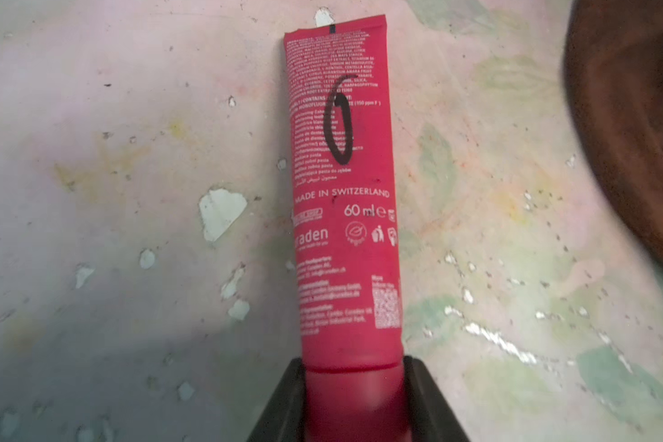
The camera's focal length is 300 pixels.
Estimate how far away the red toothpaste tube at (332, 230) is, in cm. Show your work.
Real size ≈ 3.1 cm
Opposite edges: (294, 233), (397, 227)
Apparent size = √((397 - 294)² + (233 - 227)²) = 103 px
Distance from the camera = focal length · real size / apparent size = 300 · 3.1 / 103 = 9.0 cm
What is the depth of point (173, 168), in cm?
12.5
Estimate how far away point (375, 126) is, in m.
0.104
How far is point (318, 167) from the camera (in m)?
0.097
